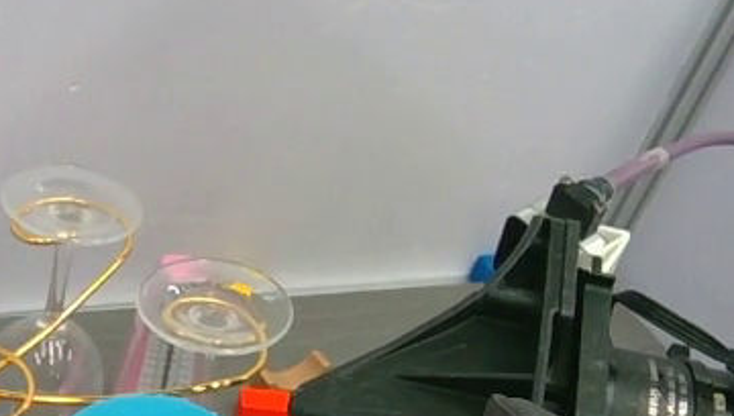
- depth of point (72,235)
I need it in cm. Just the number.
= 40.2
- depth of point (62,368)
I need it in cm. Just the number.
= 44.7
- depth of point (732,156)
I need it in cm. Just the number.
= 106.1
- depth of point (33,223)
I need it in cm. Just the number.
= 40.2
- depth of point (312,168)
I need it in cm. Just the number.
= 91.7
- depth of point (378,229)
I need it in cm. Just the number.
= 100.9
